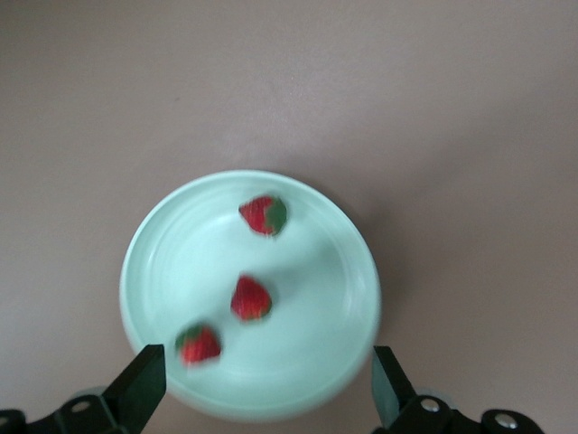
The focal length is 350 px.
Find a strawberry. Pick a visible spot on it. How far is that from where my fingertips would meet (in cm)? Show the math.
Where the fingertips would meet: at (269, 353), depth ≈ 16.4 cm
Strawberry: at (264, 212), depth ≈ 25.4 cm
Forward = object depth - fingertip depth = 25.4 - 16.4 = 9.0 cm
Right of the fingertips ≈ -1.0 cm
Down from the fingertips ≈ -6.8 cm
Straight-line distance = √(forward² + right² + down²) = √(9.0² + (-1.0)² + (-6.8)²) = 11.3 cm
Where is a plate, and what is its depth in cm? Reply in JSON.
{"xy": [282, 365], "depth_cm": 29.7}
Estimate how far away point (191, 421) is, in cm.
31.7
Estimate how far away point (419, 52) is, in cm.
25.4
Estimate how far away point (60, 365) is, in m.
0.312
